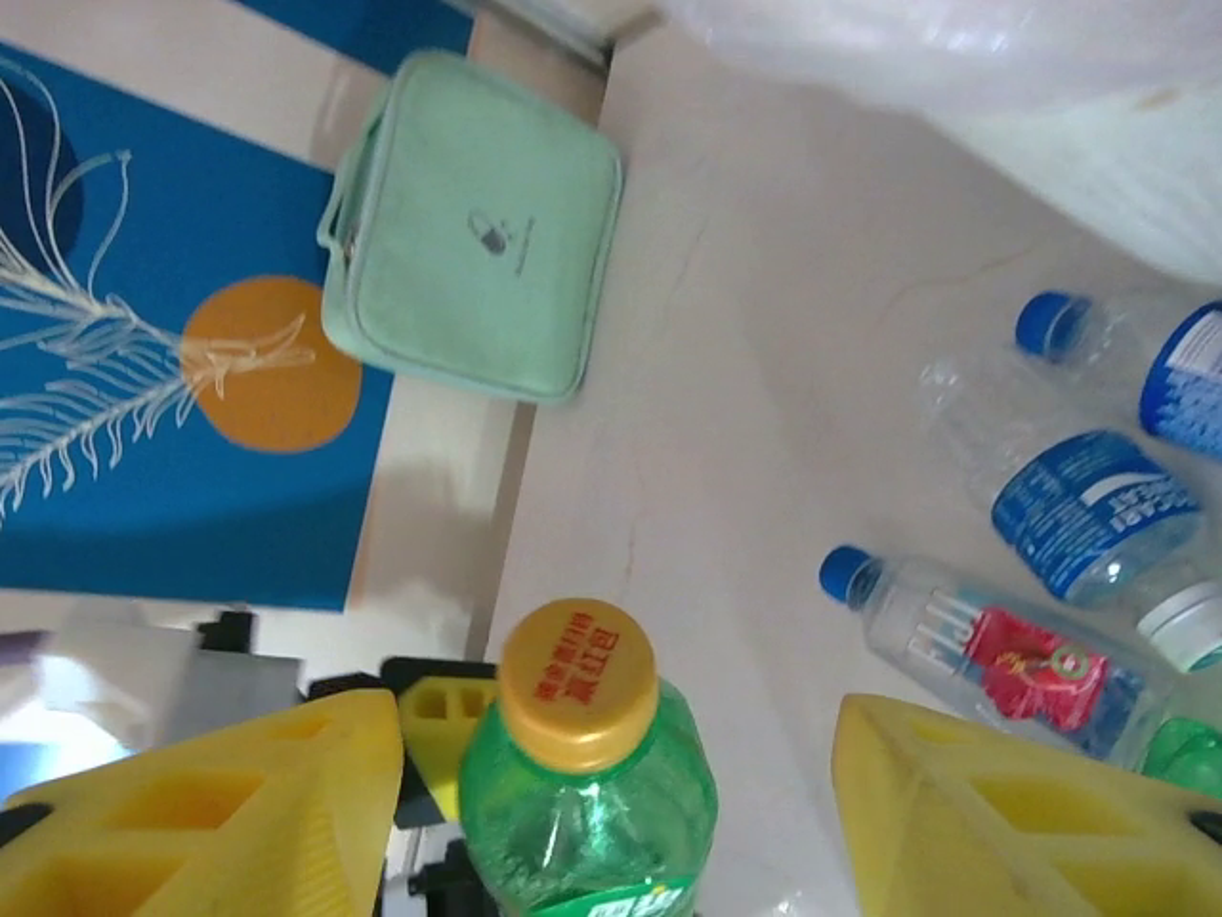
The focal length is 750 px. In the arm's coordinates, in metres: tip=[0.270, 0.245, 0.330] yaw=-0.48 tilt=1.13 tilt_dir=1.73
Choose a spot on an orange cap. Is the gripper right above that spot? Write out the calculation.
Orange cap: pixel (575, 684)
Going straight down, the gripper lands: right of the image
Error right in the image ≈ -0.044 m
Error up in the image ≈ 0.008 m
Image right, in the arm's axes = (cos(yaw), sin(yaw)) = (cos(-0.48), sin(-0.48)) = (0.887, -0.462)
Image up, in the arm's axes = (-sin(yaw), cos(yaw)) = (0.462, 0.887)
Move = error right × image right + error up × image up = -0.044 × (0.887, -0.462) + 0.008 × (0.462, 0.887) = (-0.035, 0.027) m
Goal = tip + move = (0.270, 0.245) + (-0.035, 0.027) = (0.235, 0.272) m
Length of the move = √((-0.035)² + 0.027²) = 0.044 m
Lined up (within 0.02 m)? 0.044 ≥ 0.02, so no
